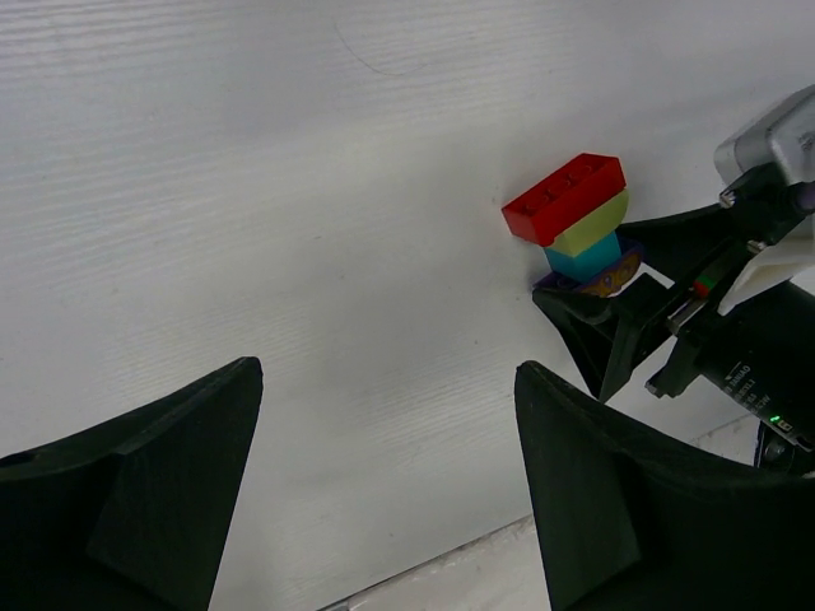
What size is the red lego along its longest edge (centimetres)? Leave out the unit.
6.8
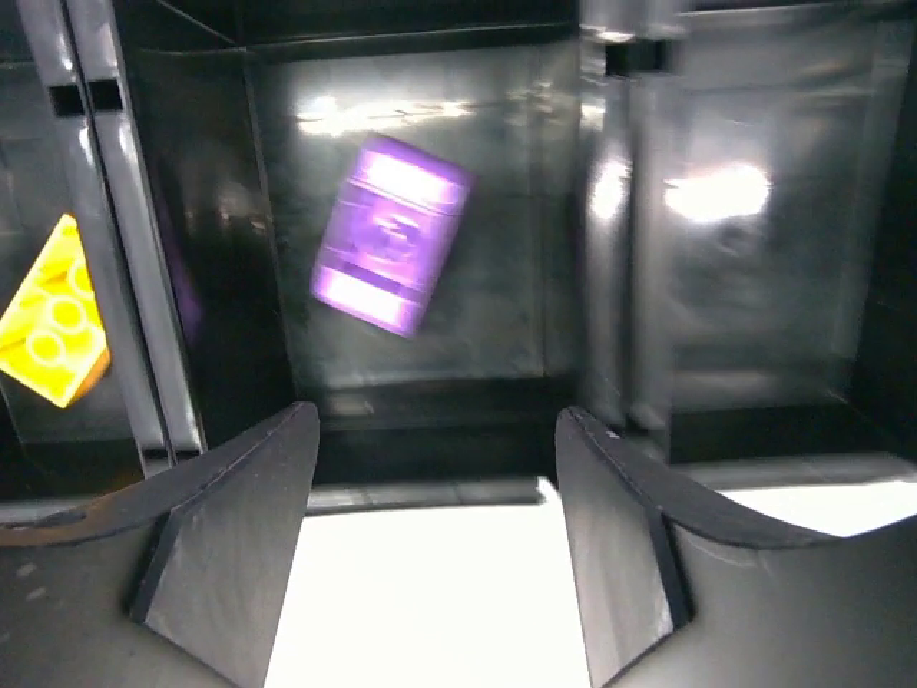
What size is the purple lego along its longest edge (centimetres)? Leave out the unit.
6.0
